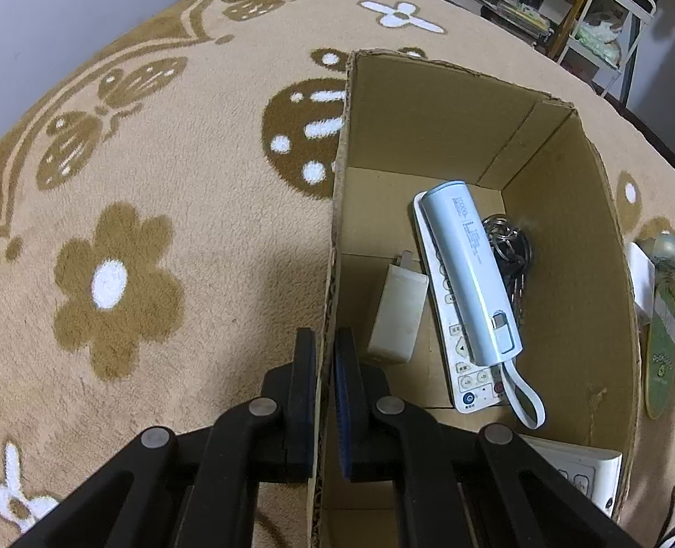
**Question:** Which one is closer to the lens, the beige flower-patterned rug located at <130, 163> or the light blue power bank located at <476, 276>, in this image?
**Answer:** light blue power bank

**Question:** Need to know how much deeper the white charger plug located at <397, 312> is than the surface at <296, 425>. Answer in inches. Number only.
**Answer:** 3.9

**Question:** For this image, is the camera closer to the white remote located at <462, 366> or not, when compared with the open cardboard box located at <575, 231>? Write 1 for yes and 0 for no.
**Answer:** 0

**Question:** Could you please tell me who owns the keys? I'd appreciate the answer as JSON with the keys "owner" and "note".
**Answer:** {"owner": null, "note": "I can't tell who owns the keys from the photo."}

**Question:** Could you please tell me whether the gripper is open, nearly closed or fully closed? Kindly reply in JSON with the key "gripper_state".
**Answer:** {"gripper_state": "nearly closed"}

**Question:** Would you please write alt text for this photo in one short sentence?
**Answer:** A black gripper straddles the side of an open cardboard box holding small household items on a beige patterned fabric.

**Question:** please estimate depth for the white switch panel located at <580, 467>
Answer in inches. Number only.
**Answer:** 4.8

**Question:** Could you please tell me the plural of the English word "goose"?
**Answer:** Geese

